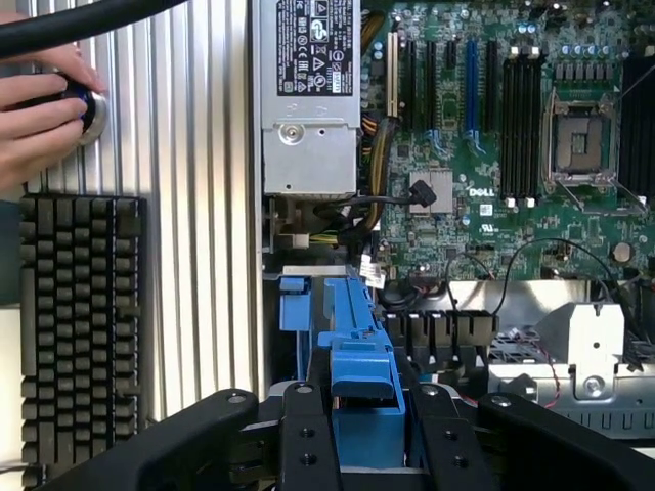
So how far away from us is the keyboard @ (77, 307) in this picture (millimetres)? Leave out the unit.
417
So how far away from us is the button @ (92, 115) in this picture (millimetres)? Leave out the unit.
414
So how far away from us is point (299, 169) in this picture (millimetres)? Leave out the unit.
273
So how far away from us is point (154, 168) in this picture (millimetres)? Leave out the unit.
440
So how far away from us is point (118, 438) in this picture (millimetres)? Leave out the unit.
432
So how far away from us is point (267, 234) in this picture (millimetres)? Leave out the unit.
299
